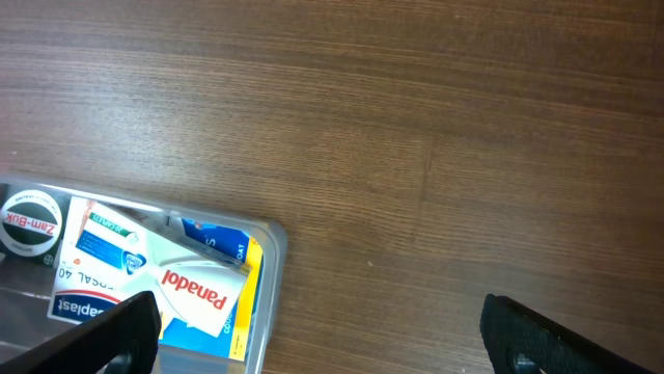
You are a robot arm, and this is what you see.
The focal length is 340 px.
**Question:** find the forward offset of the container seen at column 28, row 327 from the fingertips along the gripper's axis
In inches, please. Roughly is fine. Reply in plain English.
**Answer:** The forward distance from the fingertips along the tool axis to the container seen at column 28, row 327 is 6 inches.

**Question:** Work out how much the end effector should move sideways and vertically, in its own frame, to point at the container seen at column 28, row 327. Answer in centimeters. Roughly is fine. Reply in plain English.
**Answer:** The sideways and vertical offset from the gripper's axis to the container seen at column 28, row 327 is 28 centimeters to the left and 18 centimeters down.

